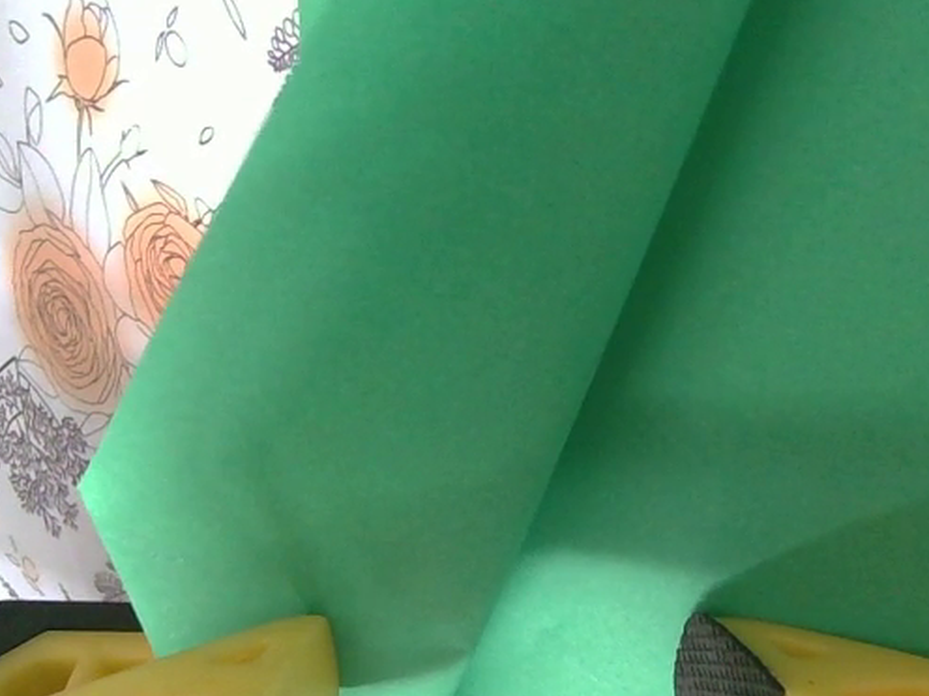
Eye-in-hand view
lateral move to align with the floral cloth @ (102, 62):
left by 0.071 m
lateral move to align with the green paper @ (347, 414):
left by 0.019 m
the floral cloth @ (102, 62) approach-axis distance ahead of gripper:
0.063 m
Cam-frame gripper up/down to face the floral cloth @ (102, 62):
up
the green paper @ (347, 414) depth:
0.077 m
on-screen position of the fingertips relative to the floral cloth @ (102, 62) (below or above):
below
